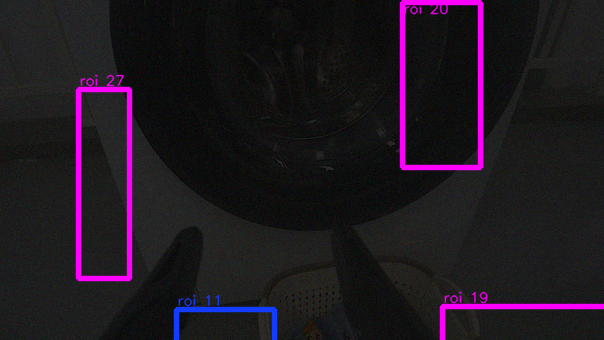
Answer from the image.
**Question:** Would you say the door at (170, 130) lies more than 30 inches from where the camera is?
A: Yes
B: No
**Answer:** B: No

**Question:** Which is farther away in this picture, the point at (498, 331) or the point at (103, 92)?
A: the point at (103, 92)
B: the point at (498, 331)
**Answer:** B: the point at (498, 331)

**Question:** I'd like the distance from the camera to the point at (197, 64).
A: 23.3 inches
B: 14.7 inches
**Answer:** B: 14.7 inches

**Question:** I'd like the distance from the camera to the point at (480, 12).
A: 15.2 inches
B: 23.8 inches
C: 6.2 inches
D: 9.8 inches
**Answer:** A: 15.2 inches

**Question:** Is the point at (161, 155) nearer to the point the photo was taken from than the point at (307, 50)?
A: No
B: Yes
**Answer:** B: Yes

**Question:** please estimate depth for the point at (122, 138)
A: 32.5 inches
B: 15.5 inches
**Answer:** B: 15.5 inches

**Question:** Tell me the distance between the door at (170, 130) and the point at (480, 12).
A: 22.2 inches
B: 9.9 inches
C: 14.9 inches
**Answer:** C: 14.9 inches

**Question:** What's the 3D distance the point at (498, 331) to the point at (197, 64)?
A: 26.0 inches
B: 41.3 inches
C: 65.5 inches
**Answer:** A: 26.0 inches

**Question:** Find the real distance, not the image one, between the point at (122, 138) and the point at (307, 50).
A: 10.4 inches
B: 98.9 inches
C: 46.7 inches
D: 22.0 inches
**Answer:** A: 10.4 inches

